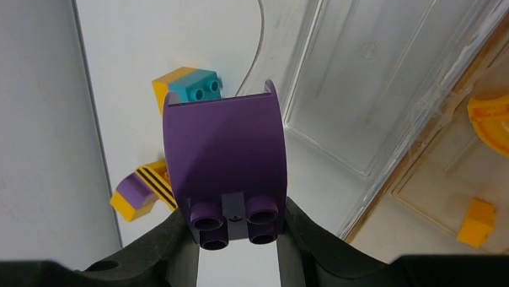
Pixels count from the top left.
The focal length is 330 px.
- gripper tip distance to the yellow lego at column 479, row 219 (cm): 12
